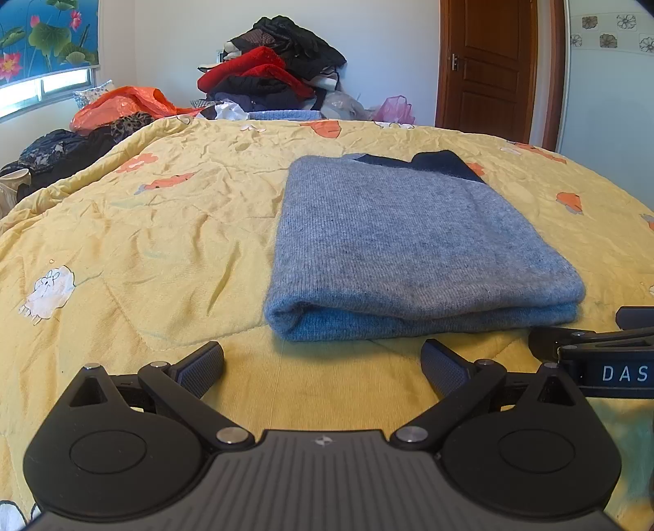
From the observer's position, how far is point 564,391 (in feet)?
0.216

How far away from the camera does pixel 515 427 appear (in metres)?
0.054

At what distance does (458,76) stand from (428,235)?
2.436 meters

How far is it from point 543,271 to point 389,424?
0.141 meters

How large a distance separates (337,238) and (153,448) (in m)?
0.143

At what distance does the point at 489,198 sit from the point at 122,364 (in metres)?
0.280

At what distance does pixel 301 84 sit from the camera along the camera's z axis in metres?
1.615

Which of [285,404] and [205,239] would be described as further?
[205,239]

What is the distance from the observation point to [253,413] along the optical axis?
0.121 m

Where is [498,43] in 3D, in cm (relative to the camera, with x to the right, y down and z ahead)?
(139.6, -181.6, 160.8)

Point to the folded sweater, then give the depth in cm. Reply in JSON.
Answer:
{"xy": [392, 245], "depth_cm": 17.6}

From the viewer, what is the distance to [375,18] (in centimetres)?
170.7

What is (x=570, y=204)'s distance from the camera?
12.92 inches

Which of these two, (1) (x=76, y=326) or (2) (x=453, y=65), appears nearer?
(1) (x=76, y=326)

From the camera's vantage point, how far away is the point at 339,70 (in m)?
2.001

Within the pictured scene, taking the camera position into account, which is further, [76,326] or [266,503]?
[76,326]

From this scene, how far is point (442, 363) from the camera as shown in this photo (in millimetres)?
115

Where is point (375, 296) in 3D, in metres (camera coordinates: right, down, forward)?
(0.024, 0.011, 0.140)
